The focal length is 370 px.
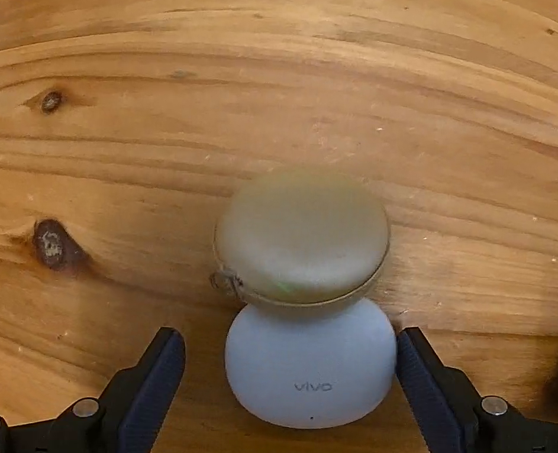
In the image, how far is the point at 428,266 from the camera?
0.402 feet

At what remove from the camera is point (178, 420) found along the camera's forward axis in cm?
11.8

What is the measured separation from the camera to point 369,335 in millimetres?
100

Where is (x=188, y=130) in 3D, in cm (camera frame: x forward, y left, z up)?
(13.3, 3.5, 3.7)

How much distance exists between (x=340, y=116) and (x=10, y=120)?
15.7cm

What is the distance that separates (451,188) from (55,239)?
158 millimetres

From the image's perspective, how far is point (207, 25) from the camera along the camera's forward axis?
14.1 centimetres

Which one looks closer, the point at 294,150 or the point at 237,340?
the point at 237,340

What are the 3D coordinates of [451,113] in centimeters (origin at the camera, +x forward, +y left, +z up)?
(13.1, -7.0, 4.7)

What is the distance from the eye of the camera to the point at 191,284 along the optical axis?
0.125m

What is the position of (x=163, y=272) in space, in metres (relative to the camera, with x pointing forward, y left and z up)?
(0.126, 0.042, -0.016)

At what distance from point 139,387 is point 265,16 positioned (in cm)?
14.8

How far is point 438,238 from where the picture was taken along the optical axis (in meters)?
0.124

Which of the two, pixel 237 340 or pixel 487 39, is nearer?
pixel 237 340

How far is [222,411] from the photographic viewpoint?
118 mm

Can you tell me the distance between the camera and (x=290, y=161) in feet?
0.427

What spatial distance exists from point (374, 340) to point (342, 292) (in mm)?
21

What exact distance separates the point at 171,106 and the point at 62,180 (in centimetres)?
5.6

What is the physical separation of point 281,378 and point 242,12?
146 millimetres

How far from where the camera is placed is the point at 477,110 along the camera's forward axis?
0.429 ft

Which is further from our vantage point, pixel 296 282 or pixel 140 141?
pixel 140 141
